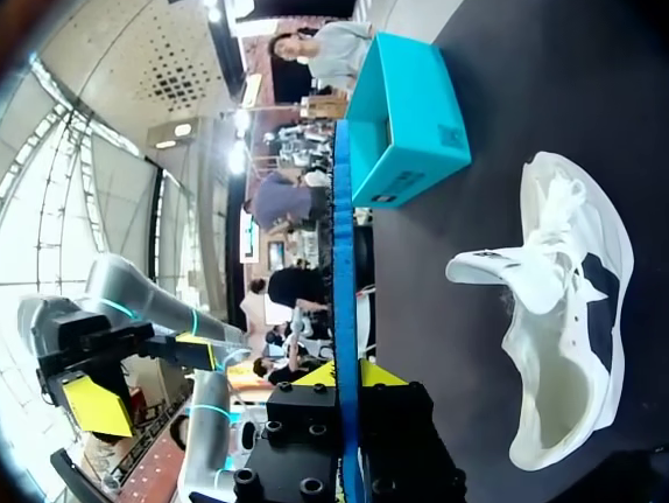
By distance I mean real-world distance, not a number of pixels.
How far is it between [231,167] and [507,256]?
21.960ft

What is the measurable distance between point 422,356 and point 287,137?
4.379 meters

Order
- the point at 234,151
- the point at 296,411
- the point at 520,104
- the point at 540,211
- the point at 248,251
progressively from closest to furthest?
the point at 296,411
the point at 540,211
the point at 520,104
the point at 234,151
the point at 248,251

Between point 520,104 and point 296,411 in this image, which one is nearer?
point 296,411

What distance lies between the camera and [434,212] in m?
0.474

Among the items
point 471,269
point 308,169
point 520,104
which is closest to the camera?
point 471,269

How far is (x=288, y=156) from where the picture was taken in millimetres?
4660

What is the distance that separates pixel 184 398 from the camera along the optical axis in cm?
435.6

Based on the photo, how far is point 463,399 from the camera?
0.339 m

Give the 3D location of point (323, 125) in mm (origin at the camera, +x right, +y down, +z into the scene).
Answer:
(-230, -2298, 4061)

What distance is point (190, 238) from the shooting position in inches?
224.92

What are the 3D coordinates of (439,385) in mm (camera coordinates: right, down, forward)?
(219, 280, 424)

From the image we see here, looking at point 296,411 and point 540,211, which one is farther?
point 540,211

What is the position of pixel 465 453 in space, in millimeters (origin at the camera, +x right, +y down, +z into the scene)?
(239, 372, 290)

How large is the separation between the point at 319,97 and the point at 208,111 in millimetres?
3008

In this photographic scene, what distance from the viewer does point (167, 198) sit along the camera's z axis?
5096 mm

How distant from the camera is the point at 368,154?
0.696 m

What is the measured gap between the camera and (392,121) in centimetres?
31.8

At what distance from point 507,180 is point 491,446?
0.408 meters

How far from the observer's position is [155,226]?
4.892m

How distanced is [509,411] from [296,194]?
8.918 ft

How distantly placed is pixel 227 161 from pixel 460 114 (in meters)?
6.484

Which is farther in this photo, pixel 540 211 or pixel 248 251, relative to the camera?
pixel 248 251
